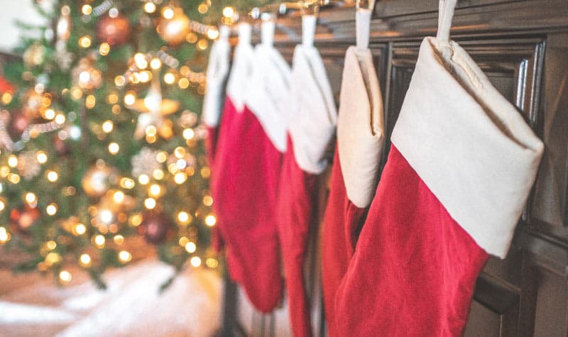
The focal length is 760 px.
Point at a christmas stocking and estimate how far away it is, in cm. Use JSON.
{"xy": [255, 178], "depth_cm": 118.0}
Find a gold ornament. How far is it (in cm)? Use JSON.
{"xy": [175, 28], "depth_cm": 142.3}
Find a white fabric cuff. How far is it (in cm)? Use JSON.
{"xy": [468, 146], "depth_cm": 75.5}
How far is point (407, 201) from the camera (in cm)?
82.3
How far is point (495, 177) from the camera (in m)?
0.738
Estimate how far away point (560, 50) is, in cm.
73.8
